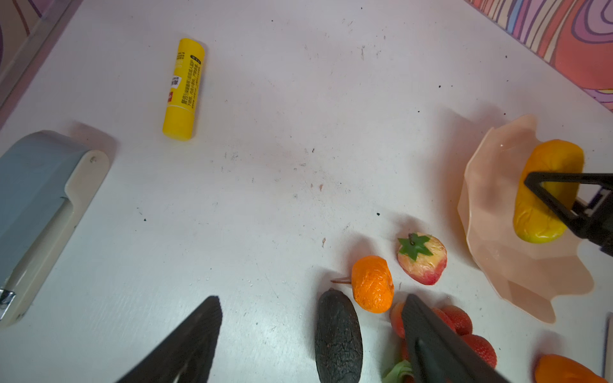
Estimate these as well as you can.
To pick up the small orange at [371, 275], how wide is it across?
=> 4.4 centimeters
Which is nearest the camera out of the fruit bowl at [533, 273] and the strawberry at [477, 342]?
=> The strawberry
